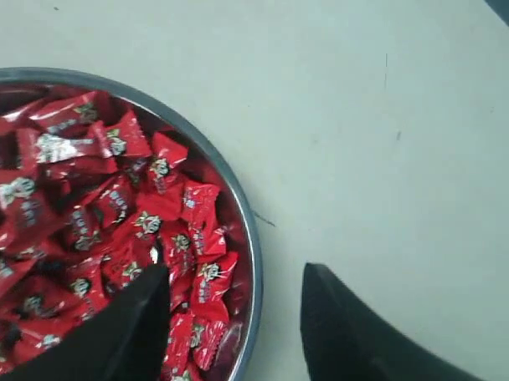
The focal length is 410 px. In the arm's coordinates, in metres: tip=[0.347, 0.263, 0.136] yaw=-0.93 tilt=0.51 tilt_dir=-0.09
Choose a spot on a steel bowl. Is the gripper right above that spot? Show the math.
Steel bowl: at (2, 89)
Spot straight below the gripper: (152, 237)
Error right in the picture ≈ -0.079 m
Error up in the picture ≈ 0.078 m
Picture right, in the arm's axes = (cos(yaw), sin(yaw)) = (cos(-0.93), sin(-0.93)) = (0.598, -0.802)
Picture up, in the arm's axes = (-sin(yaw), cos(yaw)) = (0.802, 0.598)
Move = error right × picture right + error up × picture up = -0.079 × (0.598, -0.802) + 0.078 × (0.802, 0.598) = (0.015, 0.110) m
New position = tip + move = (0.347, 0.263) + (0.015, 0.110) = (0.362, 0.373) m
Length of the move = √(0.015² + 0.110²) = 0.111 m
Lined up (within 0.02 m)? 0.111 ≥ 0.02, so no
